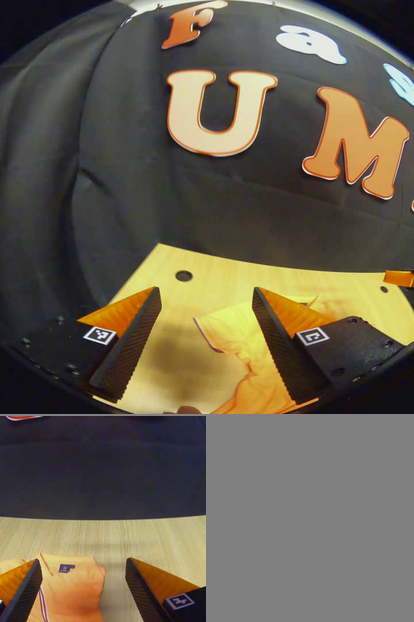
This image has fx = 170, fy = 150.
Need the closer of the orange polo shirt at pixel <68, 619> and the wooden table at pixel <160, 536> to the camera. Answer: The orange polo shirt is closest.
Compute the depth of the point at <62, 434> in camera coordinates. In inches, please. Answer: About 12.4 inches.
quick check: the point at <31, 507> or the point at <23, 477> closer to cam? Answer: That's the point at <23, 477>.
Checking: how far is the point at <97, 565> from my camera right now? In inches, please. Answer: It's 16.7 inches away.
